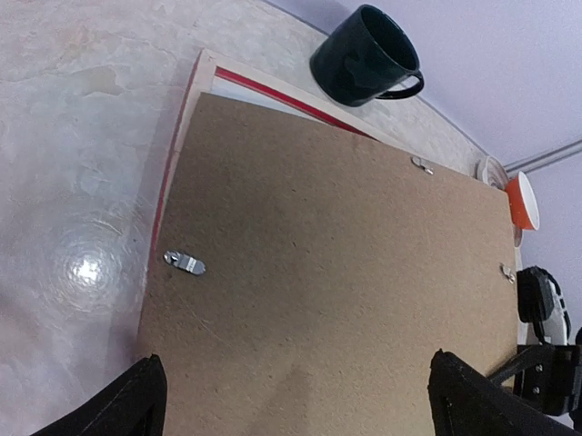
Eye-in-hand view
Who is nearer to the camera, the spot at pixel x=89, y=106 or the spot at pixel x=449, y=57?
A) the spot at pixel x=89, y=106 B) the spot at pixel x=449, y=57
A
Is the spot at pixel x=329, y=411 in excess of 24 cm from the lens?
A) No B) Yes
A
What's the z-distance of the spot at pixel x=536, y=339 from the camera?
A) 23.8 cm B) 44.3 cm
A
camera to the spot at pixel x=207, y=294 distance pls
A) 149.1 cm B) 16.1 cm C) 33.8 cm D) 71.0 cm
B
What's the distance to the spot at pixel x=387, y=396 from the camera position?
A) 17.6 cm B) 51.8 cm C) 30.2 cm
A
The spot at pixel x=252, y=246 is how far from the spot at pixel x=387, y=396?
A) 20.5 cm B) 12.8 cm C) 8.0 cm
B
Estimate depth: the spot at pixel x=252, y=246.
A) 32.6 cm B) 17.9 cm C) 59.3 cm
B
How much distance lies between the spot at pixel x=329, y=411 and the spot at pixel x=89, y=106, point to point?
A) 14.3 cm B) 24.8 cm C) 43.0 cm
B
